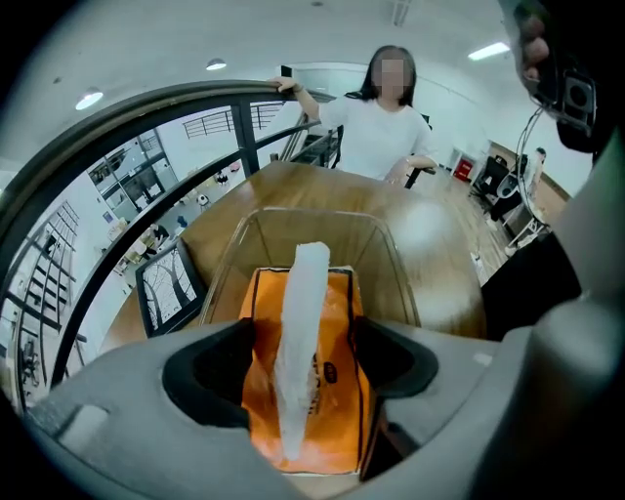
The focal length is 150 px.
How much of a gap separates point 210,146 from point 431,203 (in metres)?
8.396

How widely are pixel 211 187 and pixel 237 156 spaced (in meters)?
8.306

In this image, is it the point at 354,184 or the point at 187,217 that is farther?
the point at 187,217

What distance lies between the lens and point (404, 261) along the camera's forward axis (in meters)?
0.228

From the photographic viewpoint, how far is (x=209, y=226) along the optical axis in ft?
0.859

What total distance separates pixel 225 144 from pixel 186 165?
2.551 meters

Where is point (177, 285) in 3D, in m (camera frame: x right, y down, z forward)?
(-0.196, 0.056, 0.169)

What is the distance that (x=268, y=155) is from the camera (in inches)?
118.45

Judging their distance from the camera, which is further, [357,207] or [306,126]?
[306,126]

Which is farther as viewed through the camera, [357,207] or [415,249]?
[357,207]

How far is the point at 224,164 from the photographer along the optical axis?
400 mm

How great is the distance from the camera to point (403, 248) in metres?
0.246

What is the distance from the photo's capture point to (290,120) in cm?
321.9

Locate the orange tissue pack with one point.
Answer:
[344, 391]

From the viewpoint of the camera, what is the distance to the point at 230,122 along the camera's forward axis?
14.286 feet

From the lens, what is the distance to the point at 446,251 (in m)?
0.247

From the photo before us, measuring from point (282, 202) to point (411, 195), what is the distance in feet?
1.202

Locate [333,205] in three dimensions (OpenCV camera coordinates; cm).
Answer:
(4.9, -9.3, 31.7)
